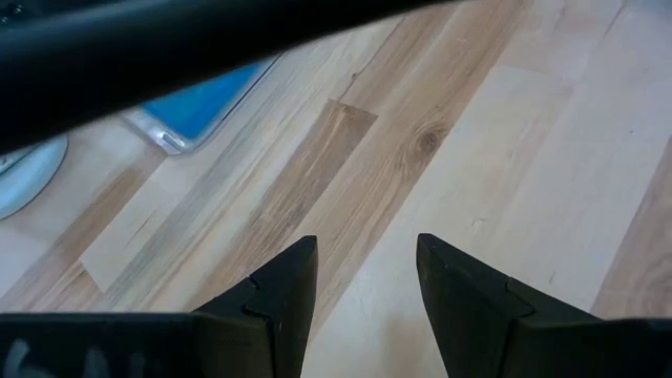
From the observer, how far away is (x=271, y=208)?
204 millimetres

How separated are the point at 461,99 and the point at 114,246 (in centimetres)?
24.5

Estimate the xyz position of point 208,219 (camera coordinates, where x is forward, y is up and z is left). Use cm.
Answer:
(21.6, -1.8, 8.3)

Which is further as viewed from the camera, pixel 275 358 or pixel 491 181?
pixel 491 181

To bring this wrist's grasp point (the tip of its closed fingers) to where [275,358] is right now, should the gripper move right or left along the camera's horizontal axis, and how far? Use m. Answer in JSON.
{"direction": "left", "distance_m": 0.022}

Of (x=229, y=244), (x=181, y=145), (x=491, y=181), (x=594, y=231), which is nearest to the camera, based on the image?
(x=594, y=231)

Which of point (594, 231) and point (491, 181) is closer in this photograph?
point (594, 231)

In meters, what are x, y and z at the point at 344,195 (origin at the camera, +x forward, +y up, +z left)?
(0.192, -0.002, -0.003)

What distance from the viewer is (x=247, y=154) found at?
0.231m

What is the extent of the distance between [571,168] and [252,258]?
6.69 inches

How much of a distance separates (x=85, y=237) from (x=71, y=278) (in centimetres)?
3.0

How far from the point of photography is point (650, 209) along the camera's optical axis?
142 millimetres

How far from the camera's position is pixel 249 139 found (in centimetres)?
23.7

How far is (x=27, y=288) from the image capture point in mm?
239

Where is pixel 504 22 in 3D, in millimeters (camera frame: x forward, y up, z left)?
(214, 108, -105)

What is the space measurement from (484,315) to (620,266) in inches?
4.38

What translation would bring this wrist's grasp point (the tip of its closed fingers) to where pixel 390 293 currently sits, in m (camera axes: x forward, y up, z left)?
(0.050, -0.029, -0.014)

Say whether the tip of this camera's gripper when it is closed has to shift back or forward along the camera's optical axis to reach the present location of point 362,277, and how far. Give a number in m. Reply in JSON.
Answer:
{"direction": "forward", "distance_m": 0.058}

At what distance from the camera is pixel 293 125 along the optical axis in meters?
0.230

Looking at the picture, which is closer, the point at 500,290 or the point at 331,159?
the point at 500,290

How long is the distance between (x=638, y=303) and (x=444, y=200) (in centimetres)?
8.5

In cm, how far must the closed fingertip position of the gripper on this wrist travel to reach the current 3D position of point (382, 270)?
6.1

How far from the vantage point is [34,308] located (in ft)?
0.749

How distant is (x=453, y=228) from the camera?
0.541 ft

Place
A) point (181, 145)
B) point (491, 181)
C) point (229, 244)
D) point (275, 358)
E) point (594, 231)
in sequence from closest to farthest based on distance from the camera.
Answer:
point (275, 358) < point (594, 231) < point (491, 181) < point (229, 244) < point (181, 145)

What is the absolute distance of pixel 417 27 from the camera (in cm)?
23.6

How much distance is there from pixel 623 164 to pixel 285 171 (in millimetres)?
174
